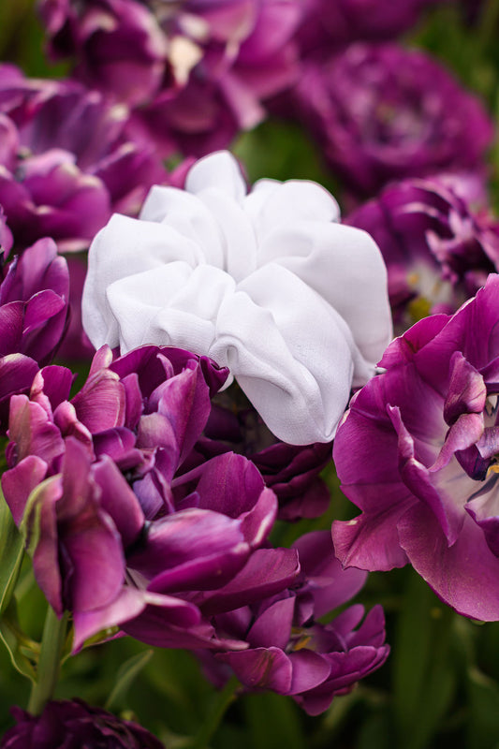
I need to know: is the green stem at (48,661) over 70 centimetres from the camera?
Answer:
No
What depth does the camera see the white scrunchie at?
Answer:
Around 41.6 centimetres
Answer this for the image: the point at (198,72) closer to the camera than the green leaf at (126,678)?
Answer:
No
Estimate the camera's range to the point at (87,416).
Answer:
Around 37.1 centimetres
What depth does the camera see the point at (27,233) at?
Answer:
Around 47.2 centimetres
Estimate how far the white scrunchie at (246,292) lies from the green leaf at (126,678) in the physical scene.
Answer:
Around 14.4 centimetres
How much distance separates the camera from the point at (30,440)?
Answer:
Around 36.4 centimetres
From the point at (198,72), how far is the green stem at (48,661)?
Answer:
Around 30.4 centimetres
